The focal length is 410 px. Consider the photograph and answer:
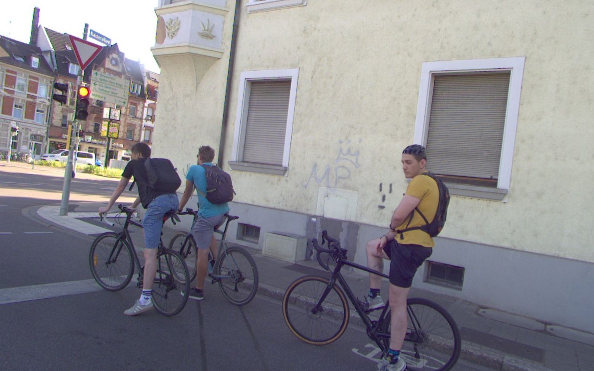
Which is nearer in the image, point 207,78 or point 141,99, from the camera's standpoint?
point 207,78

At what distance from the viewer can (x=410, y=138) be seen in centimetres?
683

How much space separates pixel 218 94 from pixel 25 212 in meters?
5.77

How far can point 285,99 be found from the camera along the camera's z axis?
8.47 metres

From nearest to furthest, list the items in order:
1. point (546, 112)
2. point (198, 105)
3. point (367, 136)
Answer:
point (546, 112), point (367, 136), point (198, 105)

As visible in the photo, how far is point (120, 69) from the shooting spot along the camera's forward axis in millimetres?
62736

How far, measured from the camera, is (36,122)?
54595 millimetres

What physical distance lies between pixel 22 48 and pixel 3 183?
49.7 metres

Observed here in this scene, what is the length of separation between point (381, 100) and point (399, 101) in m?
0.33

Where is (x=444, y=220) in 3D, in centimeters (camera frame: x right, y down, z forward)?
(124, 28, 340)

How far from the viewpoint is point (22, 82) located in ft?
174

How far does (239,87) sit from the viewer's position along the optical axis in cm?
896

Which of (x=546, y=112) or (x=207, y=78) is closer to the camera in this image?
(x=546, y=112)

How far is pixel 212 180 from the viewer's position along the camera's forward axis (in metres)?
5.07

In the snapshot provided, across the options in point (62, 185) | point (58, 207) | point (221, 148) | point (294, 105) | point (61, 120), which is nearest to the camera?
point (294, 105)

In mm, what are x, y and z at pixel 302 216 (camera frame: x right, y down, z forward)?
(114, 567, 7831)

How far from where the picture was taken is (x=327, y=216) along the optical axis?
761cm

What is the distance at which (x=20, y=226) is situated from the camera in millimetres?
8513

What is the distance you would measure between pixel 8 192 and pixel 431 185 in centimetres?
1523

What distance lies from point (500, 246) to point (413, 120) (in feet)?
7.74

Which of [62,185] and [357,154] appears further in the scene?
[62,185]

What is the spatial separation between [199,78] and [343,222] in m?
4.92

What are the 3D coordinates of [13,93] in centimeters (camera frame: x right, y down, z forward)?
(-3518, -1095, 5208)
